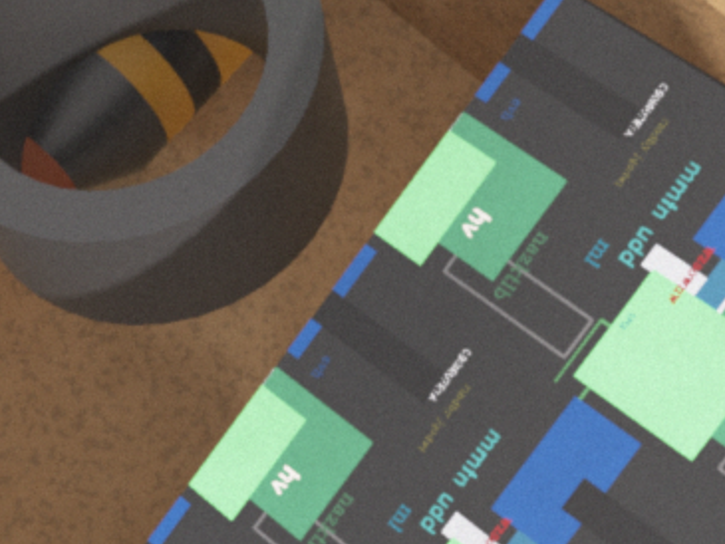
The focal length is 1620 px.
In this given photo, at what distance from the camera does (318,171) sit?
1.298 feet

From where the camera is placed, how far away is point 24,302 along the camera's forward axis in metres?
0.473

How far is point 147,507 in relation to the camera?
465mm

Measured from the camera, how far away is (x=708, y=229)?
0.996 ft

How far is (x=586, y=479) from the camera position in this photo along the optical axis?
301 mm

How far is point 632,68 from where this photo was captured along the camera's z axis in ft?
1.023
